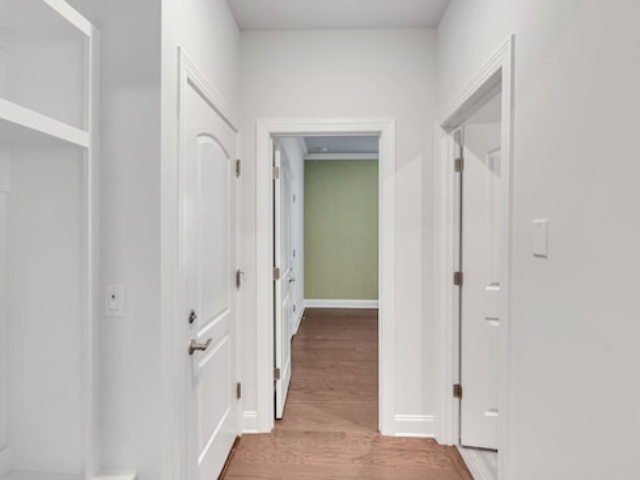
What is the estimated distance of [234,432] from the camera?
264 cm

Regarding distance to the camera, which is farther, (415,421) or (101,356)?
(415,421)

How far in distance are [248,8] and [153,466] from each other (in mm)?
2320

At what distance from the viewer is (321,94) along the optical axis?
2.83m

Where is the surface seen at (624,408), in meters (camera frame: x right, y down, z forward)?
(0.71, 0.40, 1.13)

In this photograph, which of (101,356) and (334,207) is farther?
(334,207)

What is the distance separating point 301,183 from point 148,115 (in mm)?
5419

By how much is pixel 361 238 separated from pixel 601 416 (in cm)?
626

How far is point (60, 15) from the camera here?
3.96 feet

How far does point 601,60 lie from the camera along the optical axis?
1.22m

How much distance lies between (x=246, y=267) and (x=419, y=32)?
179 centimetres

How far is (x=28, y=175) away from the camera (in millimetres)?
1361

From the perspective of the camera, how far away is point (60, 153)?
4.50ft

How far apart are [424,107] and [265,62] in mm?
1020

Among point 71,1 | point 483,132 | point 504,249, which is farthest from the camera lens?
point 483,132

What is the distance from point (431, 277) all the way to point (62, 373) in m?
2.08

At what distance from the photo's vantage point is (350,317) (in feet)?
22.1

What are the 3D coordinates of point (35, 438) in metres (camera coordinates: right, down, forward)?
(-0.90, 0.63, 1.37)

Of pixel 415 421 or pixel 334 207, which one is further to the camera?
pixel 334 207

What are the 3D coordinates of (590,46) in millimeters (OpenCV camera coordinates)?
(706, -508, 1266)

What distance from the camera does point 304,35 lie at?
2.82 m

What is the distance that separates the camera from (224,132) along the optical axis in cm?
238

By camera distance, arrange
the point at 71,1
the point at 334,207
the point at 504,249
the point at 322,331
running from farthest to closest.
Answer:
the point at 334,207, the point at 322,331, the point at 504,249, the point at 71,1
